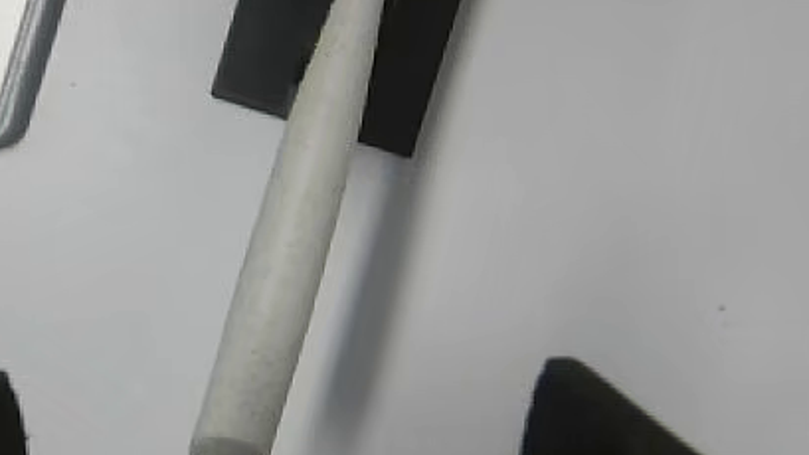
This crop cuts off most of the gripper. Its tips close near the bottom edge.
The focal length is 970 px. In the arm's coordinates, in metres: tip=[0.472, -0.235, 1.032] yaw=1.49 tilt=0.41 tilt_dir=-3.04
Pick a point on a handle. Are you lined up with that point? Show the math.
Handle: pixel (271, 307)
Spot straight below the gripper: (303, 343)
Offset right in the picture ≈ -0.007 m
Offset up in the picture ≈ 0.008 m
Picture right, in the arm's axes = (cos(yaw), sin(yaw)) = (cos(1.49), sin(1.49)) = (0.081, 0.997)
Picture up, in the arm's axes = (-sin(yaw), cos(yaw)) = (-0.997, 0.081)
Move = offset right · picture right + offset up · picture up = -0.007 · (0.081, 0.997) + 0.008 · (-0.997, 0.081) = (-0.009, -0.006) m
New position = tip + move = (0.472, -0.235) + (-0.009, -0.006) = (0.463, -0.241) m
Length of the move = √((-0.009)² + (-0.006)²) = 0.011 m
Lined up (within 0.02 m)? 0.011 < 0.02, so yes
